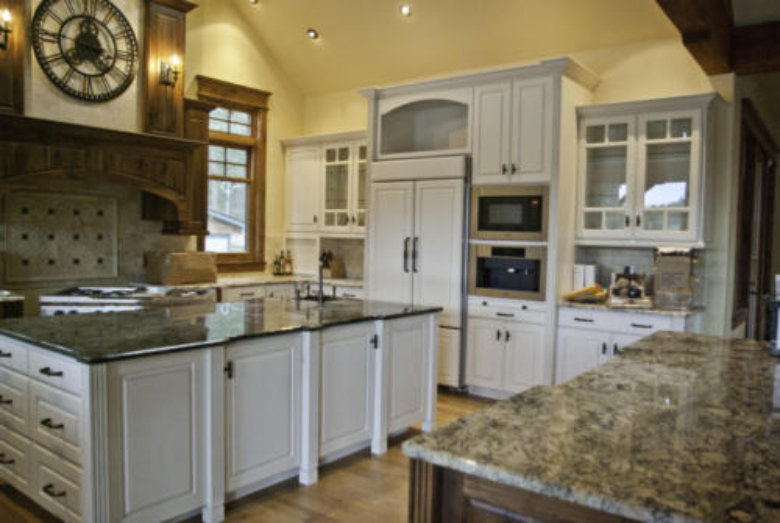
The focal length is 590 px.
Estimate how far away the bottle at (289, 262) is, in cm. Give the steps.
Endpoints: (288, 249), (289, 275)
Real size ≈ 31.7 cm
Apparent size = sqrt((289 - 288)^2 + (275 - 249)^2) = 26 px
Depth = focal length * real size / apparent size = 590 * 31.7 / 26 = 719.3 cm
